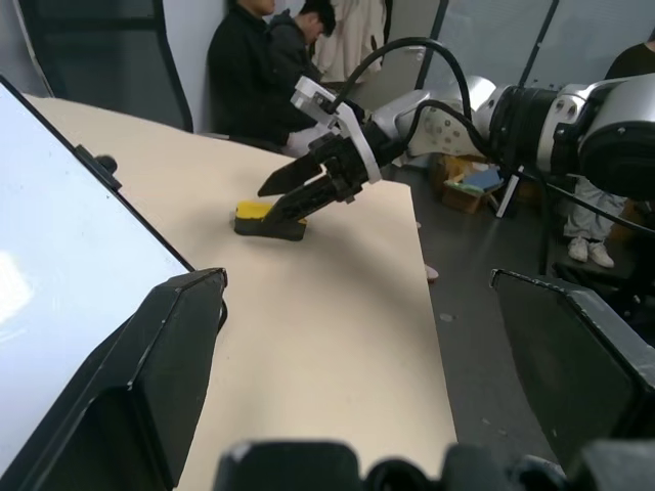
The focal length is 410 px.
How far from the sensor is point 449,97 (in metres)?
0.35

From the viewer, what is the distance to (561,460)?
75 millimetres

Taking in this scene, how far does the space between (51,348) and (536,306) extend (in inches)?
7.54

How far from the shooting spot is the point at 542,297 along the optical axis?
81 mm

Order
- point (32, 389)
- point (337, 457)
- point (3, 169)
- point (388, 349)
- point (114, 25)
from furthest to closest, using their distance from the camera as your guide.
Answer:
1. point (114, 25)
2. point (388, 349)
3. point (3, 169)
4. point (32, 389)
5. point (337, 457)

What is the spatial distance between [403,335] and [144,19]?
96.0 centimetres

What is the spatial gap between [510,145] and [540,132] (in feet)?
0.08

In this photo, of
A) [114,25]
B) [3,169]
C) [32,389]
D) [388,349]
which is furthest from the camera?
[114,25]

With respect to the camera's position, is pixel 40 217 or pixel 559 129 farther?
pixel 559 129

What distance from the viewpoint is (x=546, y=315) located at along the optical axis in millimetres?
80

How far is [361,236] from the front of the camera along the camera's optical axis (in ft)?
1.37

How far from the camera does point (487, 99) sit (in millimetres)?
343

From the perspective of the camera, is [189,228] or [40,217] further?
[189,228]

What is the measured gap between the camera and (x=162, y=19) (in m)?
0.93

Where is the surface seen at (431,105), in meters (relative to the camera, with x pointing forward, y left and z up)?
(0.356, -0.091, 0.125)

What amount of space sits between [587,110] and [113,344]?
0.34m

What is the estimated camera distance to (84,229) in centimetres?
22.3

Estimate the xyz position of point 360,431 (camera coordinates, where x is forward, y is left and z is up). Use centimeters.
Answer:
(22.2, -1.8, -10.2)

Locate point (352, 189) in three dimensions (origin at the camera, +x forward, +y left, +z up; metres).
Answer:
(0.388, -0.023, 0.055)

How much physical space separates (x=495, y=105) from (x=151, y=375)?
1.136 feet

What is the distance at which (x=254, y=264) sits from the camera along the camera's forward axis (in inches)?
13.30

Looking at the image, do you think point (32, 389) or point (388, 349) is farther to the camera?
point (388, 349)

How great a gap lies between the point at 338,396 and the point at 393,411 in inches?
1.35
